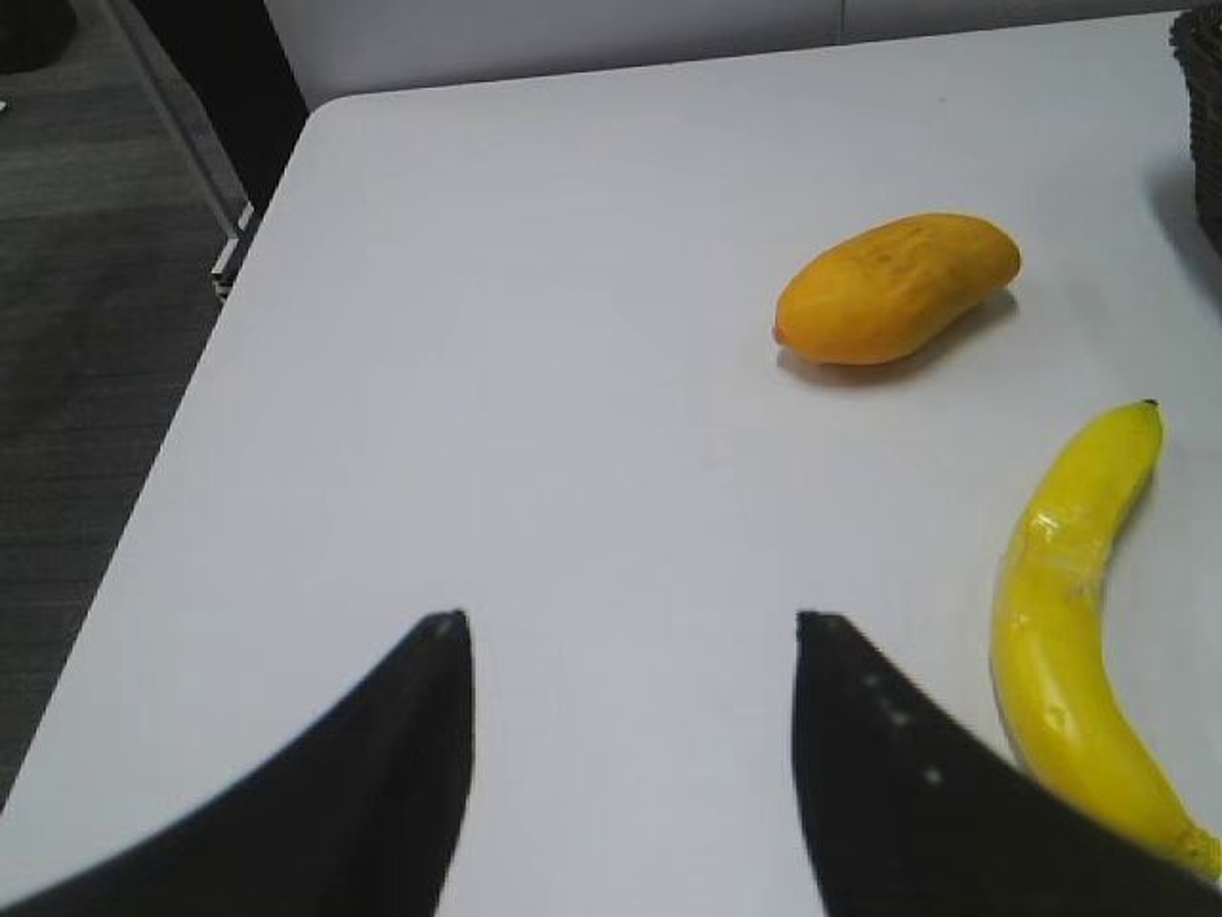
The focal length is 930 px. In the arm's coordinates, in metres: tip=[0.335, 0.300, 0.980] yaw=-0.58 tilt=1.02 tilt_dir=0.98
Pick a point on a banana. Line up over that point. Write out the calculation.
Banana: at (1079, 633)
Going straight down, the gripper lands: below the image
Error right in the image ≈ 0.160 m
Error up in the image ≈ 0.097 m
Image right, in the arm's axes = (cos(yaw), sin(yaw)) = (cos(-0.58), sin(-0.58)) = (0.836, -0.548)
Image up, in the arm's axes = (-sin(yaw), cos(yaw)) = (0.548, 0.836)
Move = error right · image right + error up · image up = 0.160 · (0.836, -0.548) + 0.097 · (0.548, 0.836) = (0.187, -0.007) m
Goal = tip + move = (0.335, 0.300) + (0.187, -0.007) = (0.522, 0.293) m
Distance to move = √(0.187² + (-0.007)²) = 0.187 m
Lined up already (within 0.02 m)? 0.187 ≥ 0.02, so no
